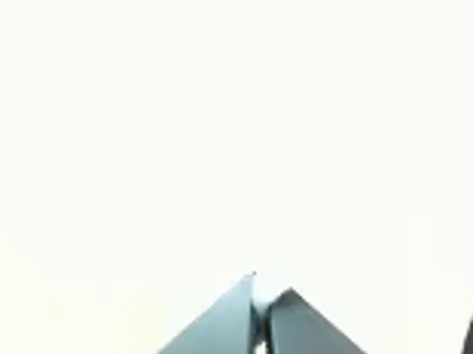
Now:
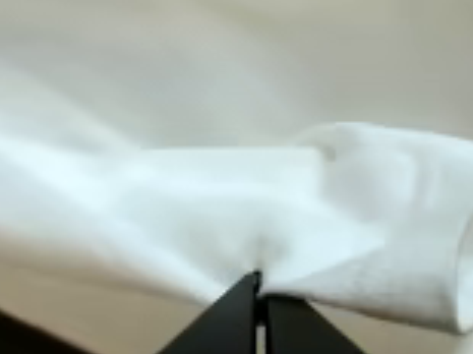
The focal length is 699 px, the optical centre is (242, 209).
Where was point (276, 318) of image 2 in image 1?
on the gripper
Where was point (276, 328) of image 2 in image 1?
on the gripper
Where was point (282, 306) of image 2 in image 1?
on the gripper
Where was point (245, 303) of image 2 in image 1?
on the gripper
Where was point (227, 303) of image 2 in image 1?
on the gripper
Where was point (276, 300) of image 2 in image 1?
on the gripper
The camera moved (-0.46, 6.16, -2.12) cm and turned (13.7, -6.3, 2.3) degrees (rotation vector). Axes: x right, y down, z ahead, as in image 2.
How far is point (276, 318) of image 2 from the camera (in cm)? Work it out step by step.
Same point in image 1: it moves with the camera, so can't triangulate
Depth ≈ 13.9 cm
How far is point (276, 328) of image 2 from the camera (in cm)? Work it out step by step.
Same point in image 1: it moves with the camera, so can't triangulate
Depth ≈ 13.6 cm
